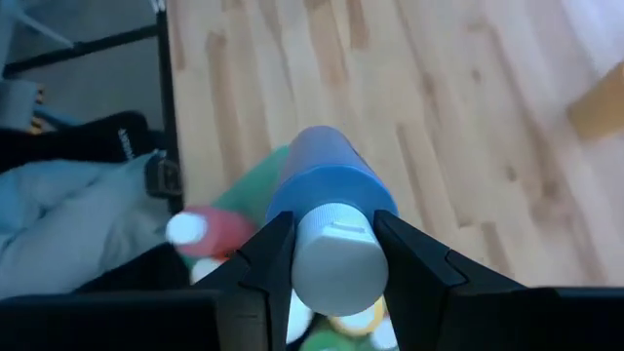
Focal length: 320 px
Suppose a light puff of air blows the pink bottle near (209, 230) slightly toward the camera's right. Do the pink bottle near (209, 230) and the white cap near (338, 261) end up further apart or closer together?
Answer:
closer together
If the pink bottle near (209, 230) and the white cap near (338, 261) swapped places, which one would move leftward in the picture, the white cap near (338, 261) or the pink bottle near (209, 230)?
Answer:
the white cap
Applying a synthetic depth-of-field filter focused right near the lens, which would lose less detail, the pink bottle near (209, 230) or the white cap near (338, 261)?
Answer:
the white cap
